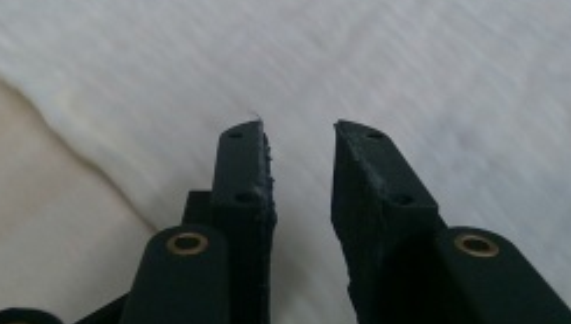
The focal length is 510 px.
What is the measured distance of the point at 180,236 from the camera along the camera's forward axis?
0.07 meters

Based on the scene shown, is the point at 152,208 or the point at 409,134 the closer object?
the point at 152,208

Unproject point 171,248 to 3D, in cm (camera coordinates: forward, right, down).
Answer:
(7.1, -1.6, 1.2)

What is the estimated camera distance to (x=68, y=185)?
0.13 m

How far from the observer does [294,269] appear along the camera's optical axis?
4.98 inches

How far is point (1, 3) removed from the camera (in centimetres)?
15.1

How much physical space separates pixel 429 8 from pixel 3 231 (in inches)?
5.78

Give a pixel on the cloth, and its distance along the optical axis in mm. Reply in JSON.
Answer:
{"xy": [369, 3], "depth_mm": 170}

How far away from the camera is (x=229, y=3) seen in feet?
0.53

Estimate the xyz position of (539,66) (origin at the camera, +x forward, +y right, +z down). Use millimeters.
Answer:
(167, 82, -31)

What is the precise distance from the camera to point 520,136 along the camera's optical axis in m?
0.15

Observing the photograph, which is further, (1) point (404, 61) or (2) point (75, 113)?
(1) point (404, 61)

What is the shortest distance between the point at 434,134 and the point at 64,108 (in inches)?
4.19

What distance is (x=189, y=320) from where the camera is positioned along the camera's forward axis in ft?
0.19

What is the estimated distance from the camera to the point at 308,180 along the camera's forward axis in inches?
5.43

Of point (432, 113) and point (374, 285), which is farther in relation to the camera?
point (432, 113)

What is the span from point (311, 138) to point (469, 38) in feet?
0.23

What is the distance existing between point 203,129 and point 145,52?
0.03 meters
